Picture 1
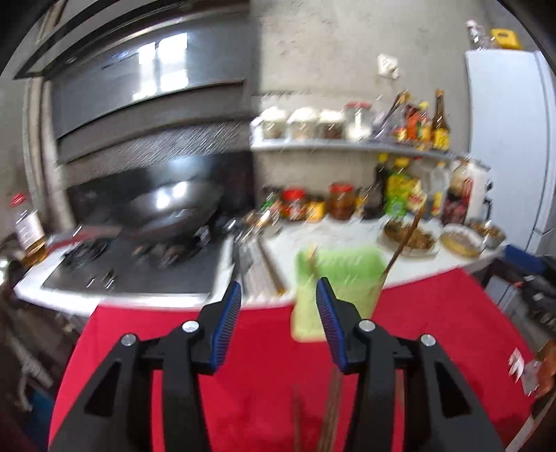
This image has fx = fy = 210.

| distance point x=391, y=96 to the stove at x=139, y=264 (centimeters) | 105.6 |
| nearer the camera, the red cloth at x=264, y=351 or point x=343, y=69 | red cloth at x=264, y=351 |
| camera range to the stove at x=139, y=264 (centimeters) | 53.1 |
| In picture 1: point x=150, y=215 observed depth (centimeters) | 62.6 |
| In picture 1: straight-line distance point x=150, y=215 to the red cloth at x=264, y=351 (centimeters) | 56.7 |
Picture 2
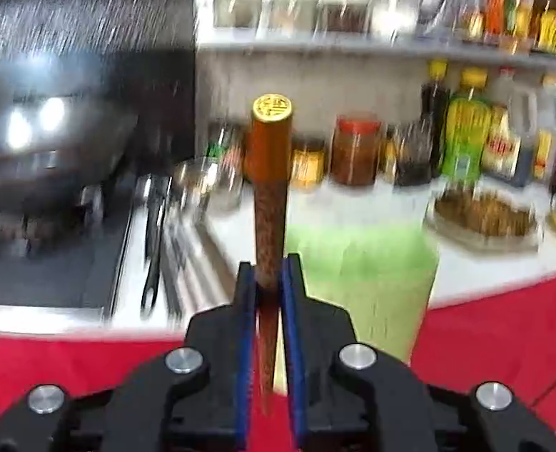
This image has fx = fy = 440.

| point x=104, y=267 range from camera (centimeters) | 55.4 |
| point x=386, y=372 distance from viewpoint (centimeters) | 7.8 |
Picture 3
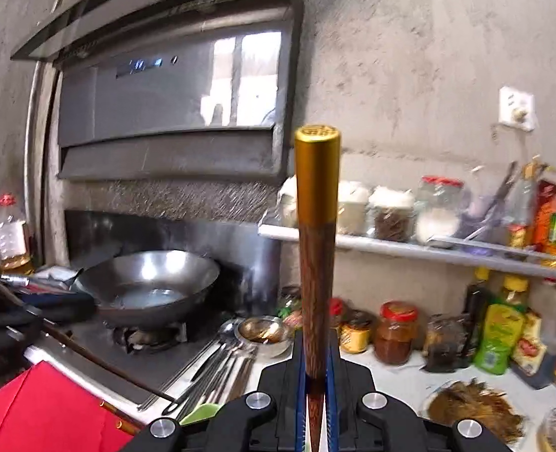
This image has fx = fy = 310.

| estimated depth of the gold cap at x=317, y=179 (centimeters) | 4.9 |
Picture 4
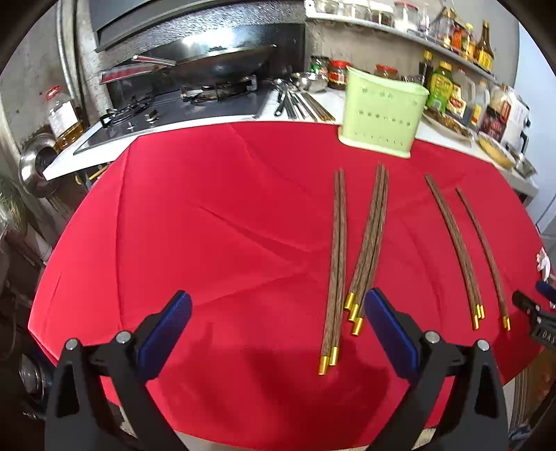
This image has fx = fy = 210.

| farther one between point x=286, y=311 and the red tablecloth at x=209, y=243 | red tablecloth at x=209, y=243 |
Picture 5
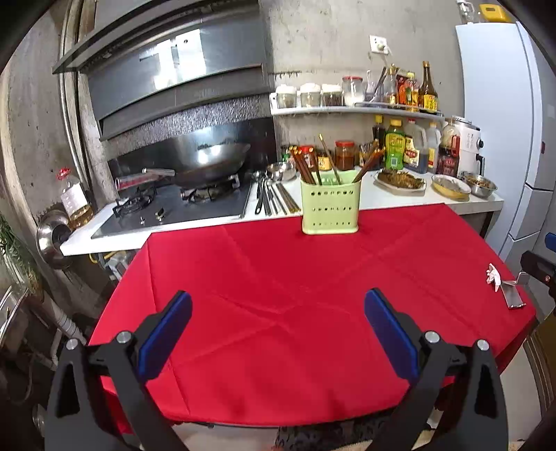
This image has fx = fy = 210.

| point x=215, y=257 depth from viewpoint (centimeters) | 49.2 |
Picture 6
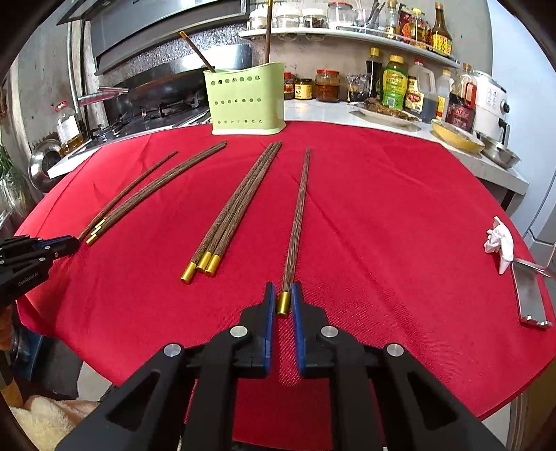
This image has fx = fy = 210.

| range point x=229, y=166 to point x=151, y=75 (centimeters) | 97.6 |
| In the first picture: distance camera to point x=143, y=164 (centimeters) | 65.7 |
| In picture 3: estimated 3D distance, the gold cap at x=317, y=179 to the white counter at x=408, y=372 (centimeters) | 68.3 |
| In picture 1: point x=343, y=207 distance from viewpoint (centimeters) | 73.4 |
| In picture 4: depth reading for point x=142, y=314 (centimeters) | 17.0 |
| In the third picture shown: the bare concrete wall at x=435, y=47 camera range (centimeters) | 55.2 |
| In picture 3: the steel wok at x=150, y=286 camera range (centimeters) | 77.6 |
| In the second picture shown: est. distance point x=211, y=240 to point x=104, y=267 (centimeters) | 16.8 |
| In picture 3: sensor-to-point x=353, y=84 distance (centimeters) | 63.4 |
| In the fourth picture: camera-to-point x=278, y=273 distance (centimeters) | 19.9 |
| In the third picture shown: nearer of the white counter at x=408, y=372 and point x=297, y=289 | white counter at x=408, y=372 |
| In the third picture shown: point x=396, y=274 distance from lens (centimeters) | 66.6 |
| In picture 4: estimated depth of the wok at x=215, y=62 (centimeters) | 37.0 |
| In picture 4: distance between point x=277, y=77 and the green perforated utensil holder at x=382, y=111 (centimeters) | 58.2 |
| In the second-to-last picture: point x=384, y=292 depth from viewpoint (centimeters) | 35.1 |
